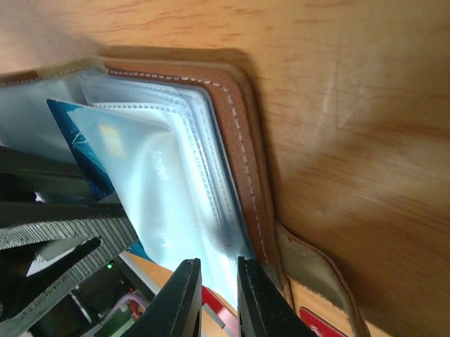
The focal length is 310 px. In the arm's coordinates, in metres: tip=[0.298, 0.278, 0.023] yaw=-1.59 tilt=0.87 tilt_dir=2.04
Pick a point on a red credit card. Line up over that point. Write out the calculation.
Red credit card: at (328, 335)
Where the gripper would land: (232, 262)
Offset right in the picture ≈ 0.033 m
Offset up in the picture ≈ -0.010 m
Picture right, in the arm's axes = (cos(yaw), sin(yaw)) = (cos(-1.59), sin(-1.59)) = (-0.019, -1.000)
Picture up, in the arm's axes = (-sin(yaw), cos(yaw)) = (1.000, -0.019)
Move = offset right · picture right + offset up · picture up = 0.033 · (-0.019, -1.000) + (-0.010) · (1.000, -0.019) = (-0.011, -0.033) m
New position = tip + move = (0.298, 0.278) + (-0.011, -0.033) = (0.287, 0.245) m
Length of the move = √((-0.011)² + (-0.033)²) = 0.035 m
Lined up to begin with (within 0.02 m)? 0.035 ≥ 0.02, so no
